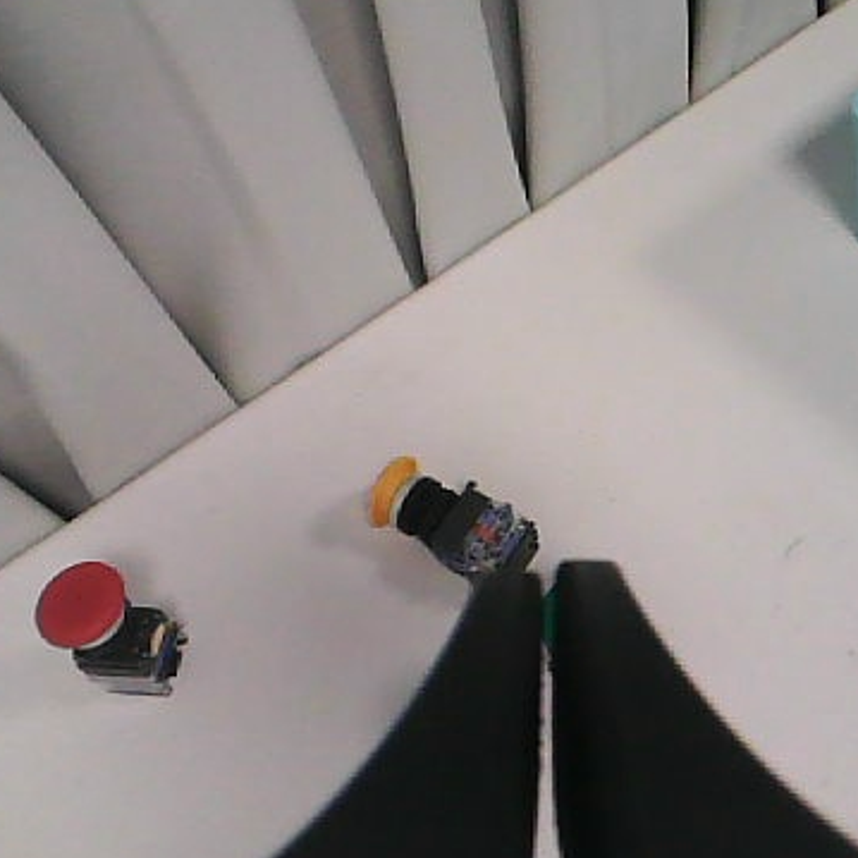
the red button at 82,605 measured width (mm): 37
